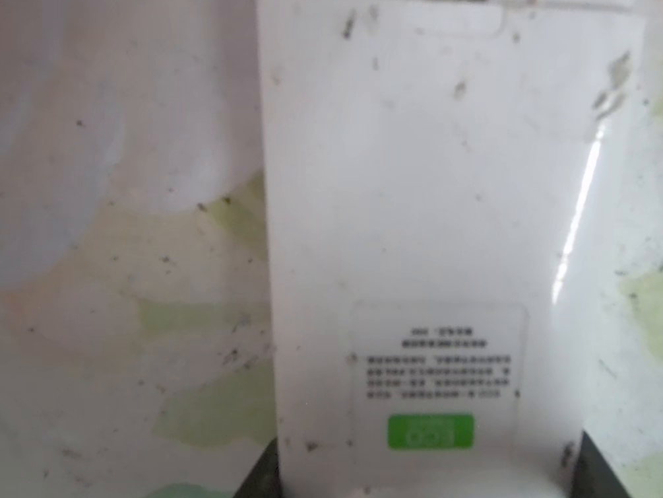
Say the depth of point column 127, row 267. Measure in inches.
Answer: Approximately 3.8 in.
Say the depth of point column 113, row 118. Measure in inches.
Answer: Approximately 3.5 in.
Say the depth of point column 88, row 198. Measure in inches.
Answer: Approximately 3.7 in.
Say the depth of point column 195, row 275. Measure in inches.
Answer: Approximately 3.7 in.
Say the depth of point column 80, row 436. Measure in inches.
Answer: Approximately 4.4 in.
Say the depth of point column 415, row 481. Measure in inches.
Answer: Approximately 3.1 in.
